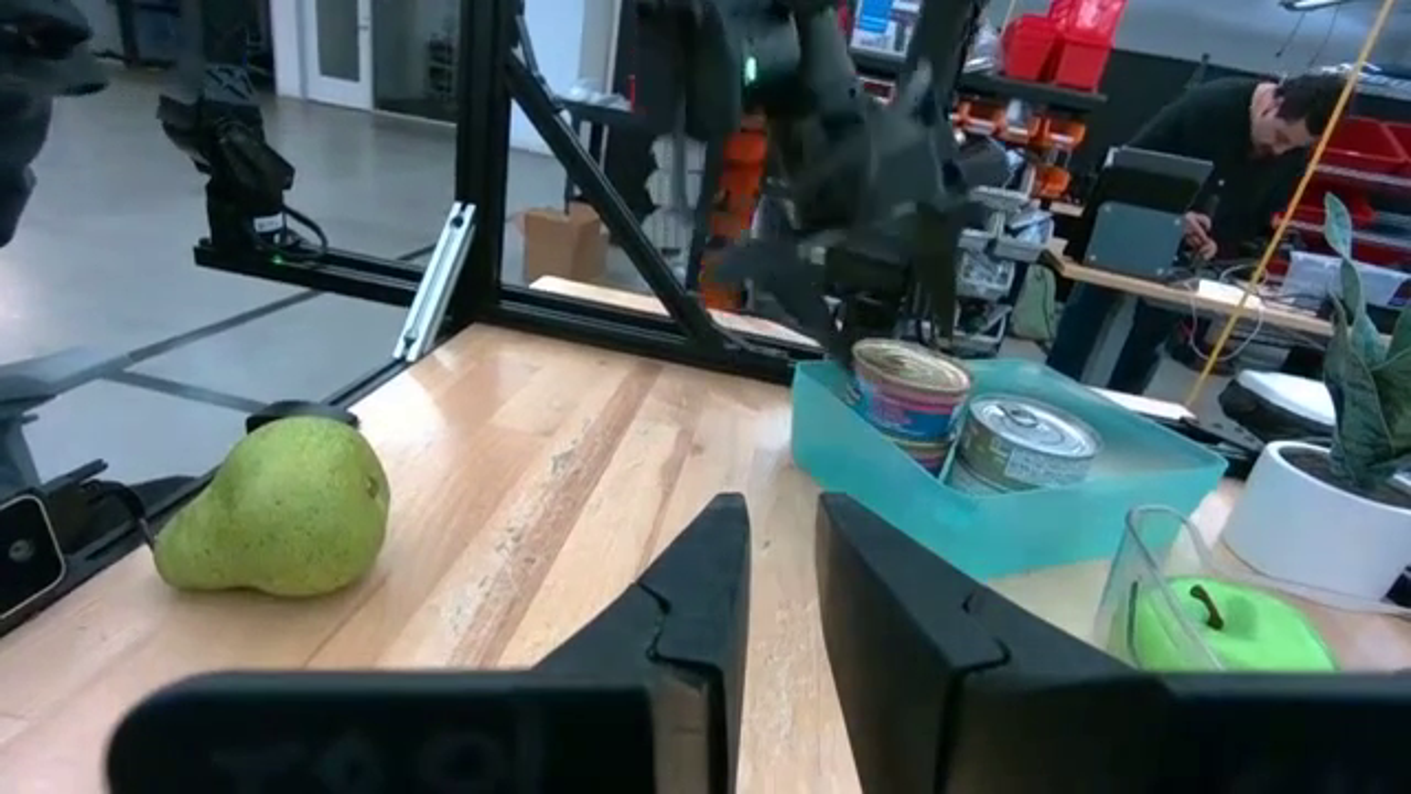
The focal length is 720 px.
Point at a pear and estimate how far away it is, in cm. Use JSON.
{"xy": [276, 532], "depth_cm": 29.1}
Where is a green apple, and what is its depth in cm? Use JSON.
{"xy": [1251, 627], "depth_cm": 27.3}
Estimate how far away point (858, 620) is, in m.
0.08
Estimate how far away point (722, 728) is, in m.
0.07
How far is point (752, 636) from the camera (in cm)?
35.1
